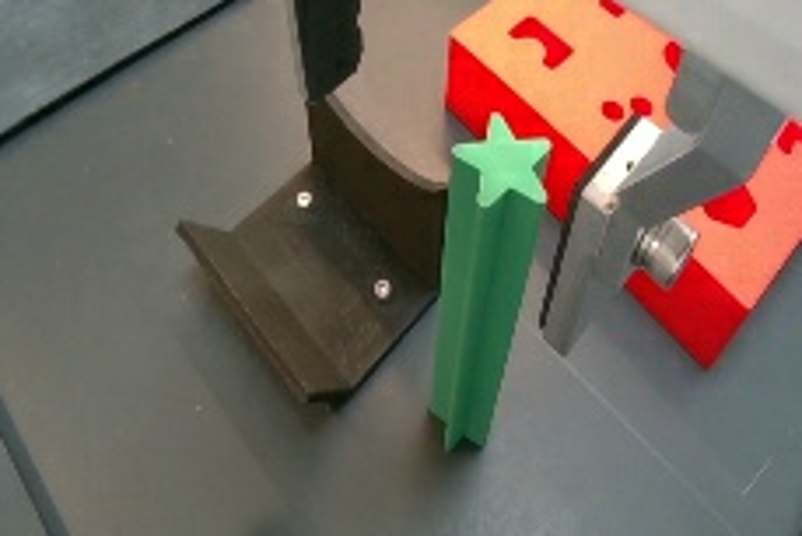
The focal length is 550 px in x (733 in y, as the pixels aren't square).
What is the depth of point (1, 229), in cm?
35.8
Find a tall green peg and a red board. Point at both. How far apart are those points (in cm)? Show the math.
Tall green peg: pixel (471, 310), depth ≈ 21.9 cm
Red board: pixel (551, 85), depth ≈ 35.6 cm
Gap across the image ≈ 12.5 cm
Depth gap = 35.6 - 21.9 = 13.7 cm
Distance = sqrt(gap across the image^2 + depth gap^2) = sqrt(12.5^2 + 13.7^2) = 18.5 cm
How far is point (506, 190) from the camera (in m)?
0.18
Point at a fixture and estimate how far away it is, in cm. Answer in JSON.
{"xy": [327, 275], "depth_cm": 33.9}
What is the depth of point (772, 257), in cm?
29.7
